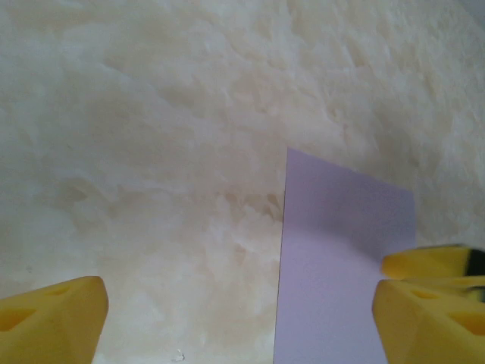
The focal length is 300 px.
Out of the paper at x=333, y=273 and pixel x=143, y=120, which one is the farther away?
Comparing pixel x=143, y=120 and the paper at x=333, y=273, the more distant object is the paper at x=333, y=273.
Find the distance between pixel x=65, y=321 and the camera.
The image puts pixel x=65, y=321 at a depth of 7.4 centimetres.
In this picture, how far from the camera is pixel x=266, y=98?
The range from the camera to pixel x=266, y=98 is 23.9 centimetres.
